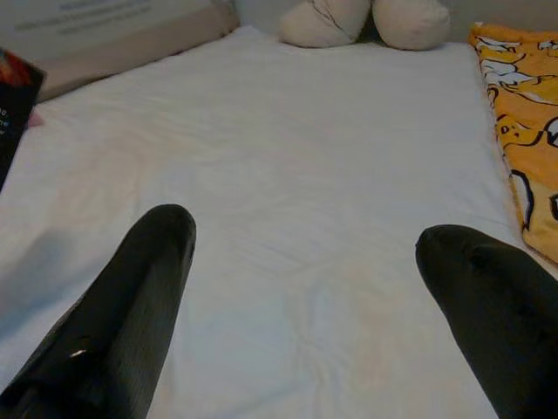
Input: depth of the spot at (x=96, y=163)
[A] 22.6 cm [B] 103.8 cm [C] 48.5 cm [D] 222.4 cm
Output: [C]
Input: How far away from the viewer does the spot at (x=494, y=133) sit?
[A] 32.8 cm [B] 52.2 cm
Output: [B]
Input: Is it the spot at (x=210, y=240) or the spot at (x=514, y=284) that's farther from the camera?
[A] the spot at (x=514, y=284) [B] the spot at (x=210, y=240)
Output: [B]
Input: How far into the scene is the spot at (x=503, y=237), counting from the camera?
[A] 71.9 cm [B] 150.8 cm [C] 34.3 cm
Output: [C]
